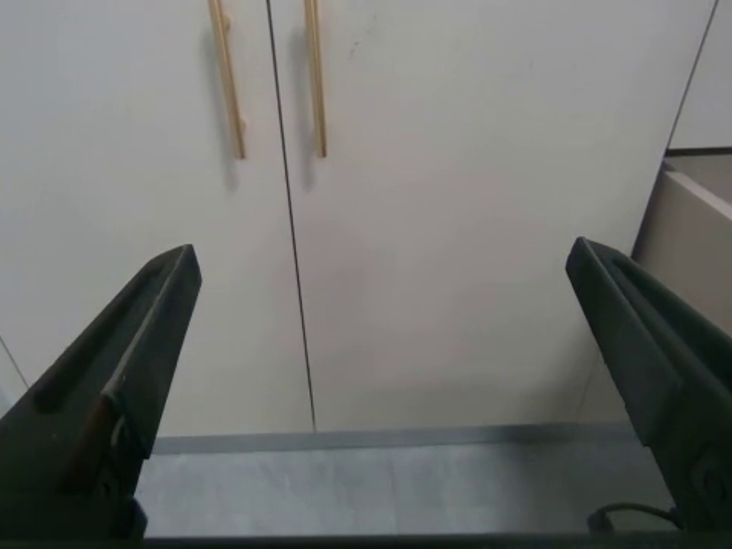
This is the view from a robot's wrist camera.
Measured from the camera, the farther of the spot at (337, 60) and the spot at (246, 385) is the spot at (246, 385).
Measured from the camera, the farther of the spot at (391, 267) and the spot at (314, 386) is the spot at (314, 386).
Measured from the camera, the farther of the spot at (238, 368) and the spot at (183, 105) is the spot at (238, 368).
